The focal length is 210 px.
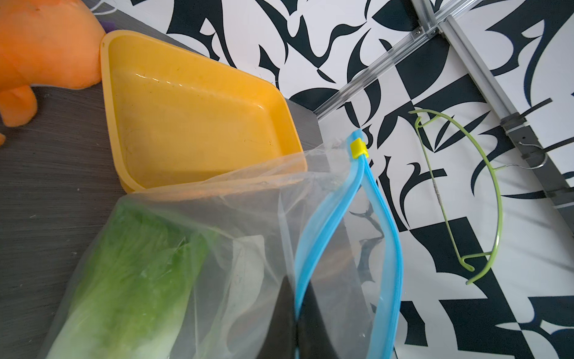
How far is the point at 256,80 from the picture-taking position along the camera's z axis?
1.510ft

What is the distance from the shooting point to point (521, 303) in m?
0.407

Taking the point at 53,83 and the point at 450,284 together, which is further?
the point at 450,284

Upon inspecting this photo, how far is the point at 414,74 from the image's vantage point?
0.577m

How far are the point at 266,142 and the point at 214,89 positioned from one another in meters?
0.156

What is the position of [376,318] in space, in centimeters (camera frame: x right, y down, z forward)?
(5.1, 7.4, 11.9)

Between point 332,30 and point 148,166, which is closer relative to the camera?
point 148,166

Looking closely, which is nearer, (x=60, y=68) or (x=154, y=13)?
(x=60, y=68)

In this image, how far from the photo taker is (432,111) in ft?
1.695

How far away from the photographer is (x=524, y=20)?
1.371 ft

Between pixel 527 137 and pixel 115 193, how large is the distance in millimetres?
722

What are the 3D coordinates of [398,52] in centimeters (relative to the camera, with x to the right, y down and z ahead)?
(33.3, -35.6, 58.9)

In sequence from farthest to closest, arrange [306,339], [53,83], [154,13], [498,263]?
[498,263]
[154,13]
[53,83]
[306,339]

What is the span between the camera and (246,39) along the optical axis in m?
0.481

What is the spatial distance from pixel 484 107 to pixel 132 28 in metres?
0.765

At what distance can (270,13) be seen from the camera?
0.442 metres

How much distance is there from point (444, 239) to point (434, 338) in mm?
227

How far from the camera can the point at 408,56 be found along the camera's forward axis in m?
0.594

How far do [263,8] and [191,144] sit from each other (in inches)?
12.50

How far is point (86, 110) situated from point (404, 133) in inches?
27.21

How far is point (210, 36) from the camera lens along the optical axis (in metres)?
0.455

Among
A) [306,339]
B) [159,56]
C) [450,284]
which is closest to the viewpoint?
[306,339]

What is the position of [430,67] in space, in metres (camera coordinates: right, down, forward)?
(0.401, -0.293, 0.549)
